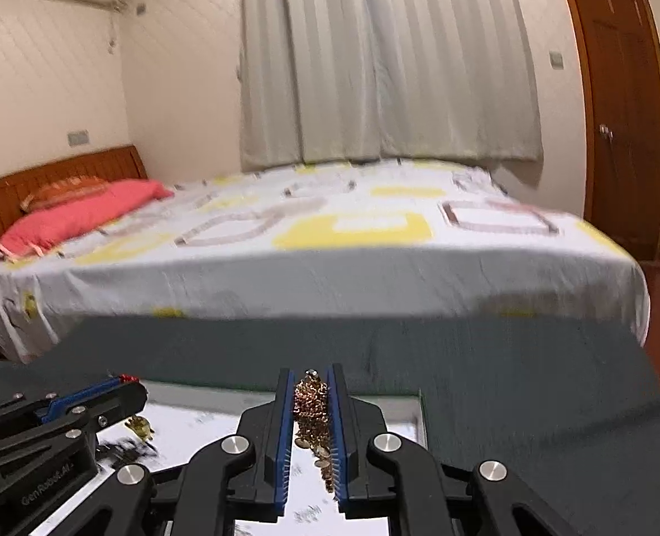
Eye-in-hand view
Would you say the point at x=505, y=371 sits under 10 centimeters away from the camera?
no

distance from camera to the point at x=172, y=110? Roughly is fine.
Around 188 centimeters.

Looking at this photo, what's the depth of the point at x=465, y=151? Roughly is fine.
Roughly 160 centimeters.

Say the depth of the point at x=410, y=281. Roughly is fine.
47 centimeters.

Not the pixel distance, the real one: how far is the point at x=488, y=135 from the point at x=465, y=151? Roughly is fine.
16 centimeters

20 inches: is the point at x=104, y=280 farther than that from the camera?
yes

